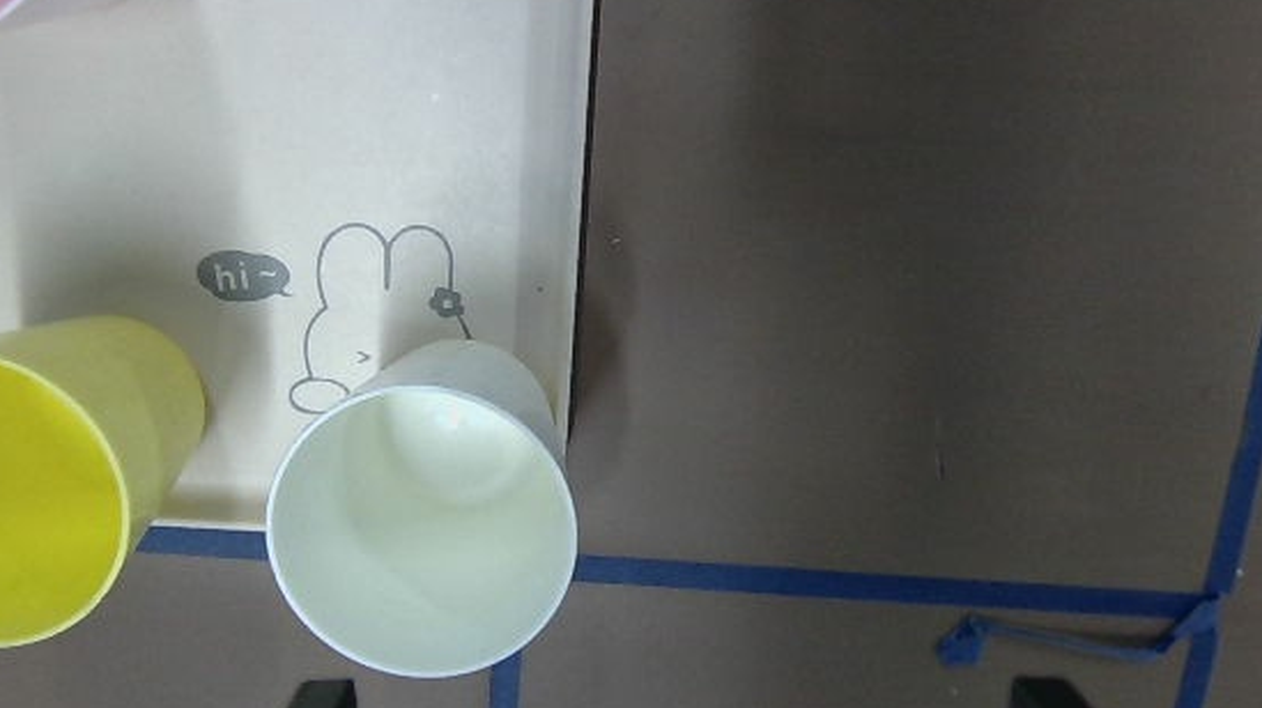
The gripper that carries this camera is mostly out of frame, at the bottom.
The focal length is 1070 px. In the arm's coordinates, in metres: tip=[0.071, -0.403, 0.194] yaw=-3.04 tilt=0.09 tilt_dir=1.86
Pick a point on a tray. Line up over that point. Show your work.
Tray: at (329, 111)
Going straight down, the gripper lands at: (642, 381)
Error right in the picture ≈ -0.092 m
Error up in the picture ≈ 0.088 m
Picture right, in the arm's axes = (cos(yaw), sin(yaw)) = (cos(-3.04), sin(-3.04)) = (-0.995, -0.101)
Picture up, in the arm's axes = (-sin(yaw), cos(yaw)) = (0.101, -0.995)
Move = error right × picture right + error up × picture up = -0.092 × (-0.995, -0.101) + 0.088 × (0.101, -0.995) = (0.100, -0.078) m
Goal = tip + move = (0.071, -0.403) + (0.100, -0.078) = (0.171, -0.481) m
Length of the move = √(0.100² + (-0.078)²) = 0.127 m
Lined up before moving (within 0.02 m)? 0.127 ≥ 0.02, so no
